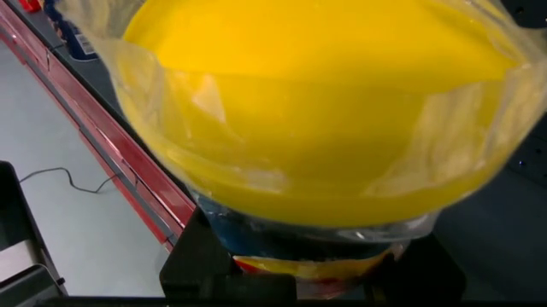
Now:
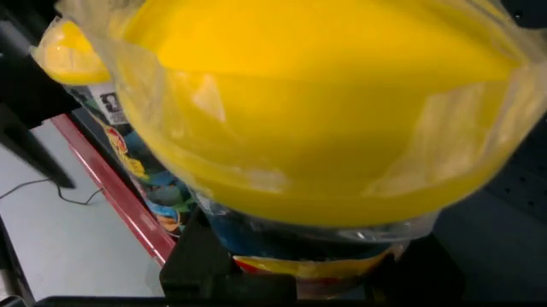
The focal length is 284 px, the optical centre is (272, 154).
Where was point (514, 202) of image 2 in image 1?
[529, 176]
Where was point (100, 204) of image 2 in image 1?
[110, 192]
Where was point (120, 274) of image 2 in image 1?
[130, 260]
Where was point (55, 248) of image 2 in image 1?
[67, 234]
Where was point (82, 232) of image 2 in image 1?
[93, 219]
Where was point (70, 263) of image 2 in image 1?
[82, 249]
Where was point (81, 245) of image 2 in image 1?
[92, 231]
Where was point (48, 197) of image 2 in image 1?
[60, 185]
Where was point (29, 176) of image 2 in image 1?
[41, 164]
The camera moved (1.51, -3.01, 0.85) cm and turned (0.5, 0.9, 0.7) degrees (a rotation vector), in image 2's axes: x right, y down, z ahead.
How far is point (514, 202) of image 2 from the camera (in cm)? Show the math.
Match in image 1: (529, 176)
Lens distortion: small
With the camera's turn undone = (529, 176) rotated by (-0.5, -0.9, -0.7) degrees = (521, 175)
Parallax in y = 175 - 202 = -27 px
Pixels from centre = 175 - 154 = 21 px
Depth = (focal length · move down - pixels from centre · move ahead) / parallax = (284 · (-3.01) - 21 · 0.85) / (-27) = (-854.84 - 17.85) / (-27) = -872.69 / (-27) = 32.3 cm
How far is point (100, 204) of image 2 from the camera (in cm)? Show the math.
Match in image 1: (110, 192)
Lens distortion: small
With the camera's turn undone = (110, 192) rotated by (-0.5, -0.9, -0.7) degrees = (104, 197)
Parallax in y = 197 - 204 = -7 px, too small to triangulate
Estimated depth ≈ 129.9 cm
